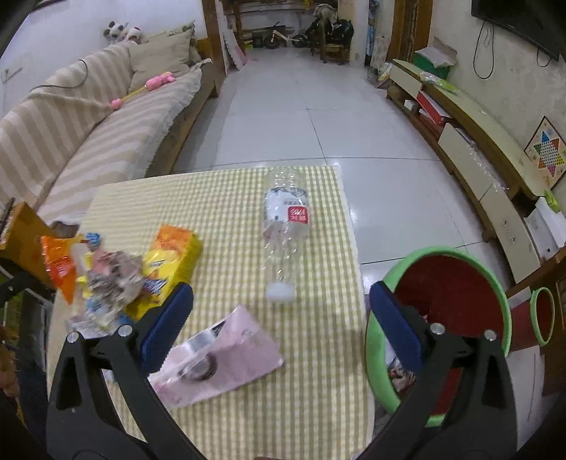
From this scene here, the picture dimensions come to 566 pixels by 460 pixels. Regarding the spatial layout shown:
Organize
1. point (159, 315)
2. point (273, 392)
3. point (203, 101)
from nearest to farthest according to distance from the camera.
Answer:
point (159, 315)
point (273, 392)
point (203, 101)

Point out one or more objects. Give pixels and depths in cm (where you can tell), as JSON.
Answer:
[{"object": "crumpled foil wrapper", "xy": [109, 279], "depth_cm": 16.9}, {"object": "clear plastic bottle", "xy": [285, 227]}, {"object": "yellow box", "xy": [169, 269], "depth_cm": 23.3}, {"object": "low TV cabinet", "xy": [477, 148]}, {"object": "cloth", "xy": [318, 389], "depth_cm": 18.2}, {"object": "pink pouch", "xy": [219, 361], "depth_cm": 17.1}]

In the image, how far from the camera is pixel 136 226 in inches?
12.43

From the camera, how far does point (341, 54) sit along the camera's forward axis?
219.3 centimetres

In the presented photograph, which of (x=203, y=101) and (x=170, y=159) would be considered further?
(x=203, y=101)

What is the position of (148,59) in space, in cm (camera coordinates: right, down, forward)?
(-94.3, -116.0, 99.6)

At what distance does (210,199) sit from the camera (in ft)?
1.12

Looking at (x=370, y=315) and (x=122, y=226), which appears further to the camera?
(x=122, y=226)

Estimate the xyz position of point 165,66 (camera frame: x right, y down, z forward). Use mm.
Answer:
(-785, -1060, 1041)

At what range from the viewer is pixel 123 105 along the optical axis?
94.7 cm

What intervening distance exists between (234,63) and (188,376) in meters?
3.17

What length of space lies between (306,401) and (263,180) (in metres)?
0.33

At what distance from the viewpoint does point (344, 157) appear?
1079mm

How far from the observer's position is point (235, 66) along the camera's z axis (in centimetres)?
231.8

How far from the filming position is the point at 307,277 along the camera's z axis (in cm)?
26.0

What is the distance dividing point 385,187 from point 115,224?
1.04 meters

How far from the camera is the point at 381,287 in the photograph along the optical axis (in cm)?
10.0

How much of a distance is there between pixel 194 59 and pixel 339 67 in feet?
6.17
